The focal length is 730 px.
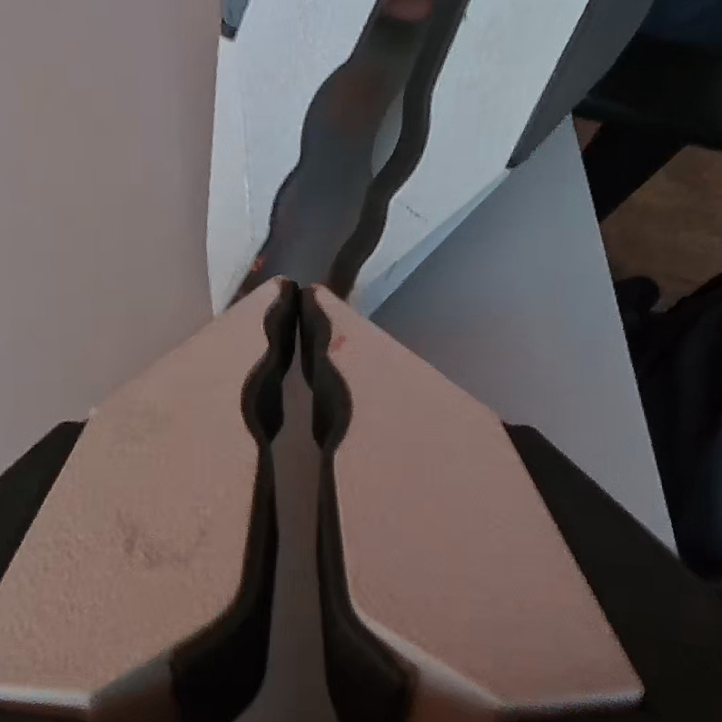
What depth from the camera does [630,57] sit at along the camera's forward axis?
38.4 cm

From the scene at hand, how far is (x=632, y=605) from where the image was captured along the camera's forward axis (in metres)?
0.07

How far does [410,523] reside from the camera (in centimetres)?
8.2

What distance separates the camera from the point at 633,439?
227 mm

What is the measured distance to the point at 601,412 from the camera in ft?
0.74

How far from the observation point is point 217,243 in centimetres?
17.1

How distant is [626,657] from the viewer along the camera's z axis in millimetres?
70

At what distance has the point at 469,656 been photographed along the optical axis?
6.9 centimetres

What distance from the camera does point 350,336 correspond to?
0.11 metres
